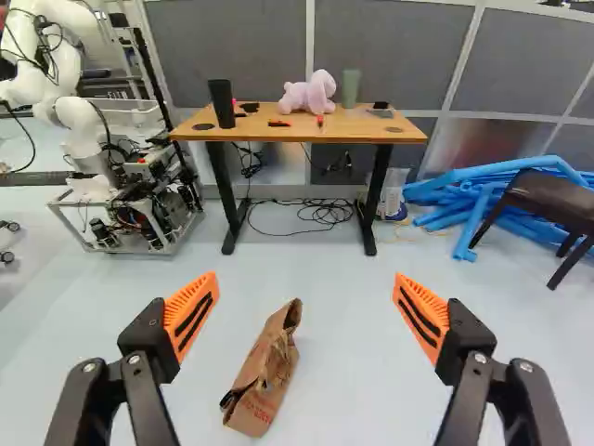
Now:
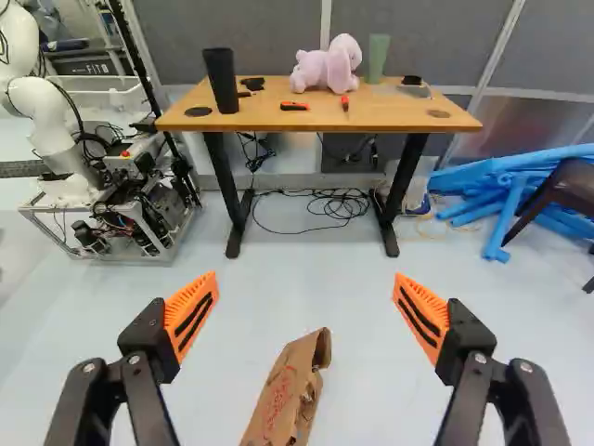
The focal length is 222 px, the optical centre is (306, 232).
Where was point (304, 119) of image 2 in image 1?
[288, 133]
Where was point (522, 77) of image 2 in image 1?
[480, 101]
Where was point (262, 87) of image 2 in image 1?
[256, 110]
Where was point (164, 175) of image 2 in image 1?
[172, 181]
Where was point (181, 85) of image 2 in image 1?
[191, 108]
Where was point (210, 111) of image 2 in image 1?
[212, 126]
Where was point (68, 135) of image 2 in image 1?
[97, 143]
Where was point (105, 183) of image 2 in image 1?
[123, 184]
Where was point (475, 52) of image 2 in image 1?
[435, 82]
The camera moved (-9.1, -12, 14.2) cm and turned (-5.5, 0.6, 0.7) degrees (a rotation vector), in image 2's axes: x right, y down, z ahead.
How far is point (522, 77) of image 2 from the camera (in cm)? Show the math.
Same point in image 1: (480, 101)
Lens distortion: too large to triangulate
Depth: about 107.7 cm
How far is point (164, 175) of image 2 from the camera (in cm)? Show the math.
Same point in image 1: (172, 181)
Lens distortion: small
Without the rotation = (172, 181) rotated by (5.5, -0.6, -0.7) degrees = (164, 159)
Parallax in y = 159 - 175 = -16 px
Pixels from centre = 159 - 232 = -73 px
Depth = (focal length * move down - pixels from centre * move ahead) / parallax = (222 * (-12) - (-73) * 14.2) / (-16) = (-2664 - (-1036.6)) / (-16) = -1627.4 / (-16) = 101.7 cm
